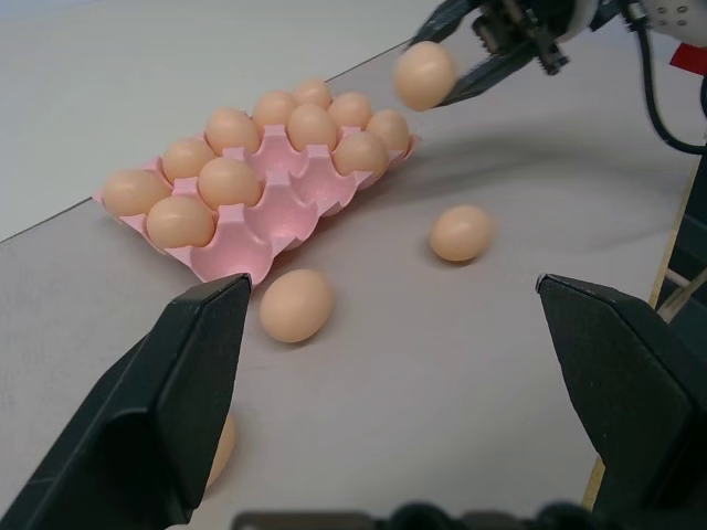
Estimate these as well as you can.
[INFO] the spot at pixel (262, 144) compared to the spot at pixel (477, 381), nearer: The spot at pixel (477, 381)
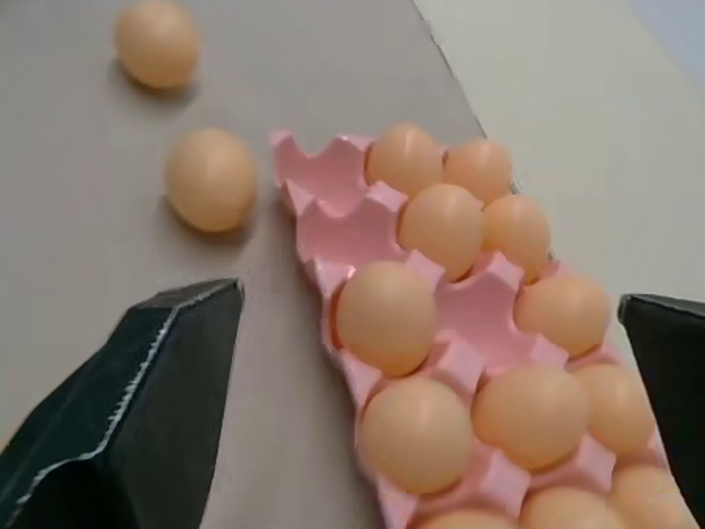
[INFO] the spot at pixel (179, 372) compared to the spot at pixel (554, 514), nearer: The spot at pixel (179, 372)
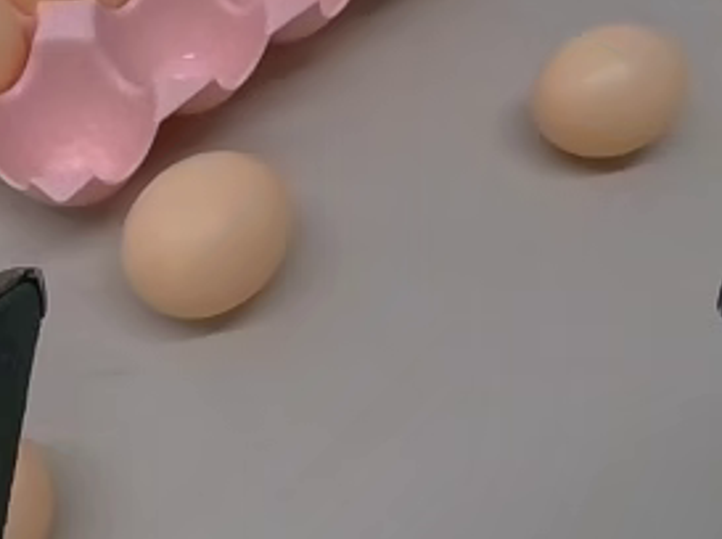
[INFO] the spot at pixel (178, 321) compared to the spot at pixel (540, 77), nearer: The spot at pixel (178, 321)
